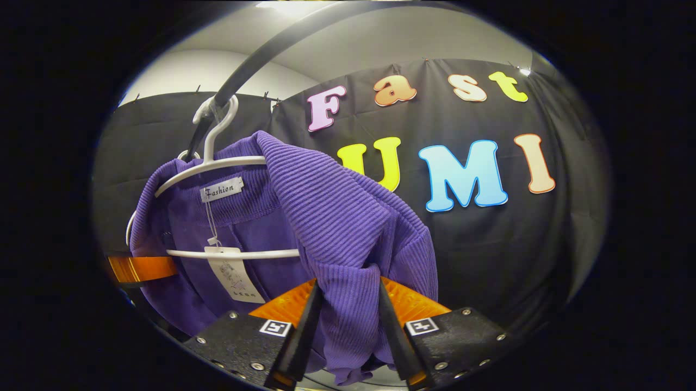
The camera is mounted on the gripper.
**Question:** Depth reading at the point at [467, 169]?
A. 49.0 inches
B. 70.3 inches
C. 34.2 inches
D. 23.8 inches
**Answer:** D. 23.8 inches

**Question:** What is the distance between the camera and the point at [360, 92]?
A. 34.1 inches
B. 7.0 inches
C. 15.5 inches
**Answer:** A. 34.1 inches

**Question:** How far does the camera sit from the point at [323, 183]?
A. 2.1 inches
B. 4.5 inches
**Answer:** B. 4.5 inches

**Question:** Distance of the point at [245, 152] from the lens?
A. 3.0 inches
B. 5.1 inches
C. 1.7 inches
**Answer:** B. 5.1 inches

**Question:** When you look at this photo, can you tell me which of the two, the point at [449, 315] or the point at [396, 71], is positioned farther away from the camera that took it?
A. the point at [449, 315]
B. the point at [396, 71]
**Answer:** B. the point at [396, 71]

